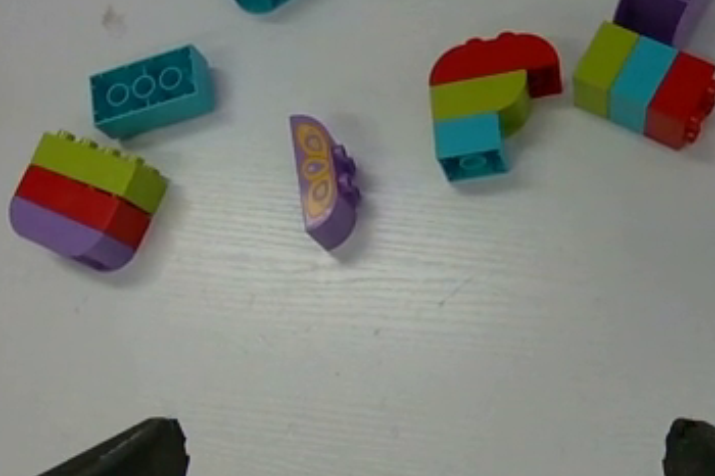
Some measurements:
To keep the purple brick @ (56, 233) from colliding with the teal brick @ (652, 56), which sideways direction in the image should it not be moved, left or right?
right
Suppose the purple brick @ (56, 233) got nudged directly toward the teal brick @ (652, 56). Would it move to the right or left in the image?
right
